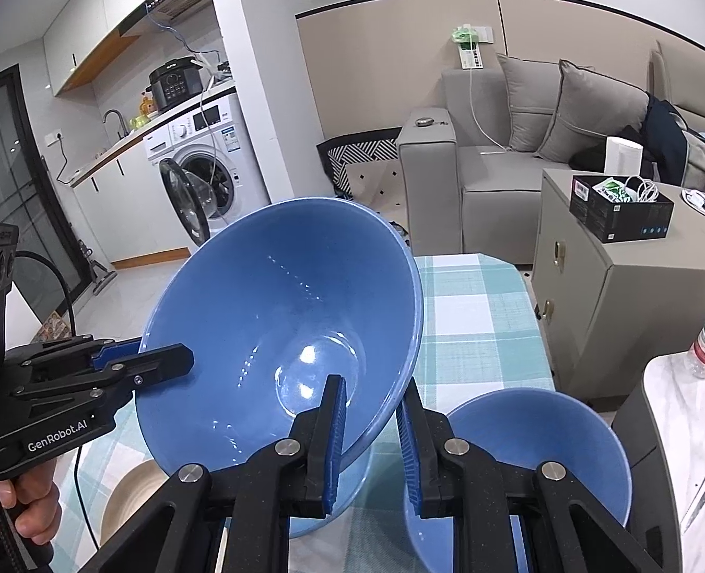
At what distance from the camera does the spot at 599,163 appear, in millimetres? 868 millimetres.
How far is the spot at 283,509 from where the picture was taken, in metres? 0.059 metres.
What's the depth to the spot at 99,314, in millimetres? 1694 millimetres.
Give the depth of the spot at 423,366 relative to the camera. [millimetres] 366 millimetres.
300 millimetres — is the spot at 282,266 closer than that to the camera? Yes.
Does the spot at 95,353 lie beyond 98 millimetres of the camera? Yes.
